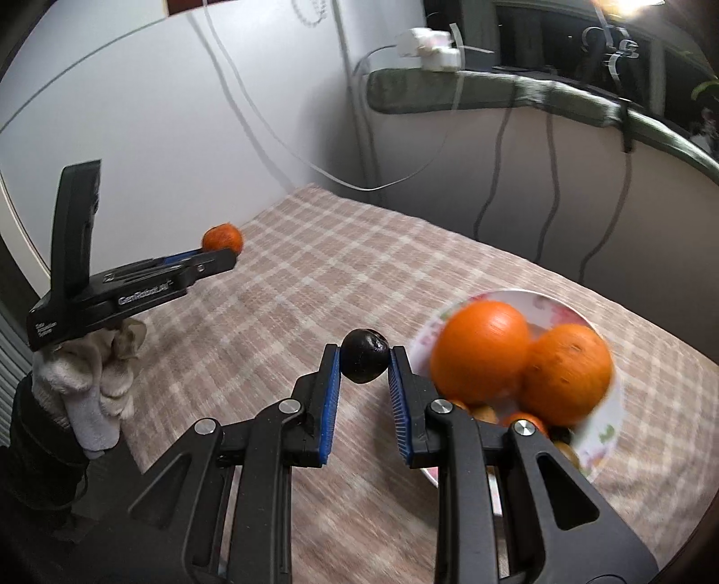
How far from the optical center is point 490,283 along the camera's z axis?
0.27 m

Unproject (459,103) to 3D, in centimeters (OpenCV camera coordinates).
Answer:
(14.6, -27.2, 33.4)

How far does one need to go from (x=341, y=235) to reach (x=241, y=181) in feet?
0.67

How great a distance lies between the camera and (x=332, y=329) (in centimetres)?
25.9

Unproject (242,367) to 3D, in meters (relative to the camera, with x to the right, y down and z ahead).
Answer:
(-0.113, 0.079, 0.238)

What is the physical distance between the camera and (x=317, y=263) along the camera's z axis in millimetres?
332

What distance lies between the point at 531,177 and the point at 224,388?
1.523 ft

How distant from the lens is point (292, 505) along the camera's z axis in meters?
0.14

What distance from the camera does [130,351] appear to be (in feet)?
0.48

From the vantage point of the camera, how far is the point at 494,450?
0.06m

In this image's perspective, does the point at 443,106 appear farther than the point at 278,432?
Yes

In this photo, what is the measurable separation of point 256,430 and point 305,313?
216 mm

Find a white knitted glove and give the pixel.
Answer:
(85, 395)

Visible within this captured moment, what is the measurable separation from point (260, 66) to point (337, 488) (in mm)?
537

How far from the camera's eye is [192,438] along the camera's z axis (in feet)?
0.18

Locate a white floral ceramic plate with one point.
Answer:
(602, 431)

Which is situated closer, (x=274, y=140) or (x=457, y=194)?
(x=274, y=140)

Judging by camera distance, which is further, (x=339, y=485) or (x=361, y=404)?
(x=361, y=404)

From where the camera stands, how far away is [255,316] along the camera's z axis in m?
0.28
